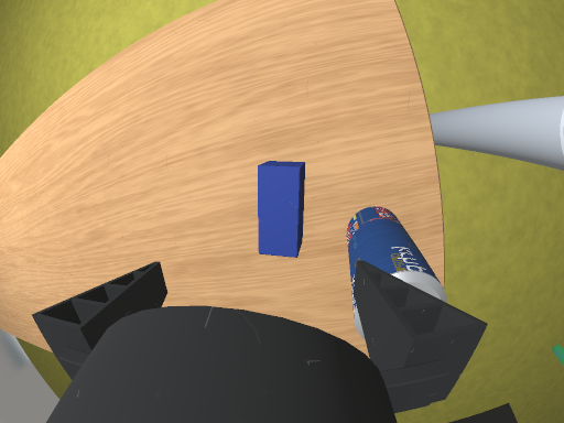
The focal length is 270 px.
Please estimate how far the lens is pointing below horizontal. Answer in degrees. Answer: 71°
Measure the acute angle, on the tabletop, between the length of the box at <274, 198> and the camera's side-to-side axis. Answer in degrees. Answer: 89°
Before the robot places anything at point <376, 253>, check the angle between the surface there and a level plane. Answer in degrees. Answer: 90°
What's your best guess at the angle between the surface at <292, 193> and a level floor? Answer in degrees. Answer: 1°
